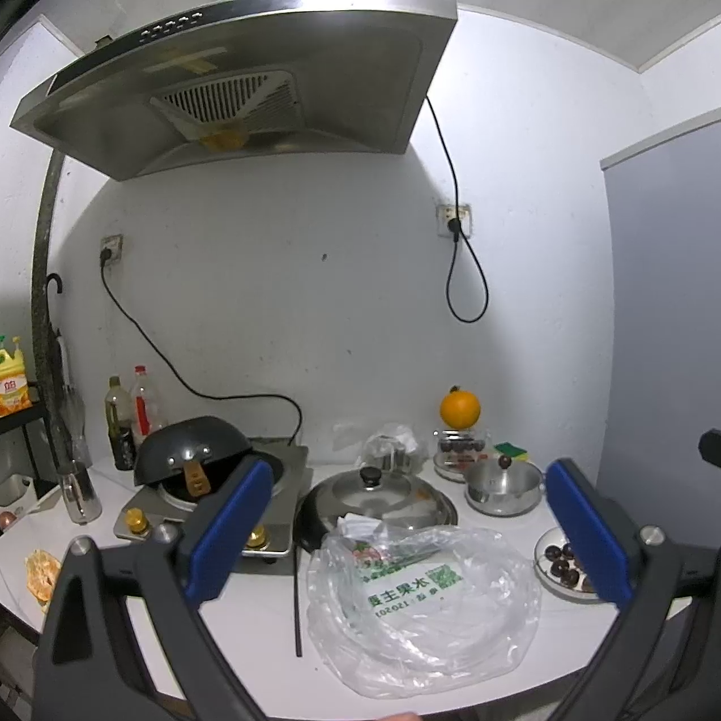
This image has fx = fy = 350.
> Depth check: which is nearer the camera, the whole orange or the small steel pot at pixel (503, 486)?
The small steel pot.
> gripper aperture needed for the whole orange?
Approx. 92 mm.
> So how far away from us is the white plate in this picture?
Approx. 393 mm.
